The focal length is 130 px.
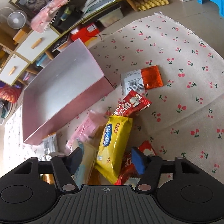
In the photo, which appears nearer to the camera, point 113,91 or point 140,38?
point 113,91

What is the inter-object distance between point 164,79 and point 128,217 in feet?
0.643

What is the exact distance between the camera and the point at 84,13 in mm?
728

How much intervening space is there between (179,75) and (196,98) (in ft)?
0.154

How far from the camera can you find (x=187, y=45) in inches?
7.19

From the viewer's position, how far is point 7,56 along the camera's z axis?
863 mm

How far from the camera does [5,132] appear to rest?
0.425 meters

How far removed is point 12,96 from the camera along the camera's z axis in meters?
1.196

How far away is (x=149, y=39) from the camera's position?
23.4 cm

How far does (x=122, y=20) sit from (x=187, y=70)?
0.969 m

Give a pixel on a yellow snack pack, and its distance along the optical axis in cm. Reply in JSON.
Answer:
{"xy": [115, 143], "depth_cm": 15.0}

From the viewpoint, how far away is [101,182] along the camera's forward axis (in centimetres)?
17.5

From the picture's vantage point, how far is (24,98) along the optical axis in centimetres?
34.5

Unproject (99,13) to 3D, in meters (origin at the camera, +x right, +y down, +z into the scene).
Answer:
(-0.086, -0.742, 0.757)

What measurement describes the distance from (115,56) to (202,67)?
178 millimetres

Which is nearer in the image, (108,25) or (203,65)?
(203,65)

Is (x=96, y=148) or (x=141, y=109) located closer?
(x=141, y=109)

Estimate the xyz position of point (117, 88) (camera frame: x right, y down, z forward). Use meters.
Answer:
(0.009, -0.042, 0.227)
